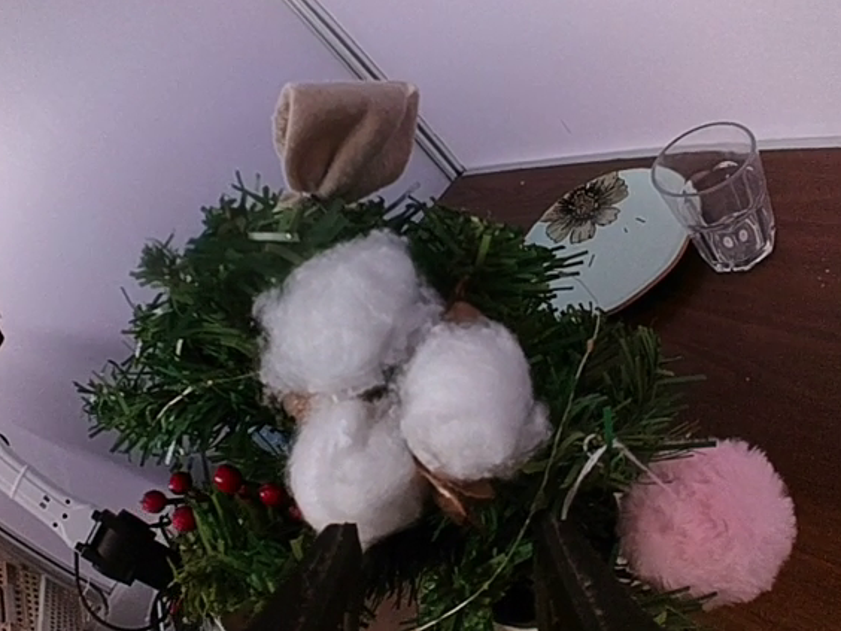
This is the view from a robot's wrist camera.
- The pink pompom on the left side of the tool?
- Nope
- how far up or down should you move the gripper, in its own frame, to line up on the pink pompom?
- Just 0.9 inches down.
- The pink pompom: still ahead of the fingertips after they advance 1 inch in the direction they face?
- Nope
